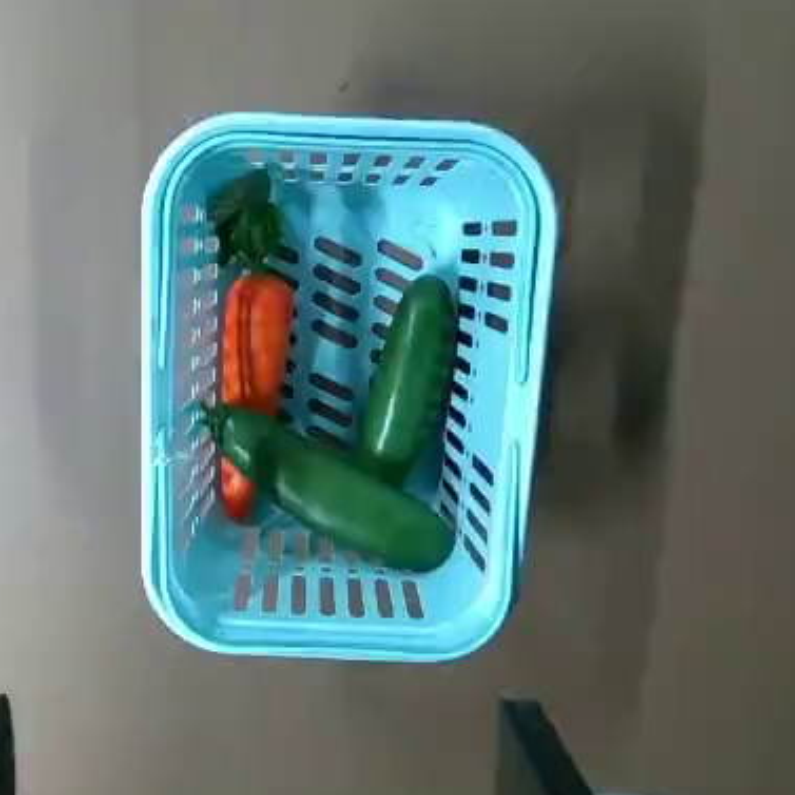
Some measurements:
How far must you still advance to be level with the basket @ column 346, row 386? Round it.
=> About 0.41 m
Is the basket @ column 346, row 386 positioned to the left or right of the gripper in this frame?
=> Right
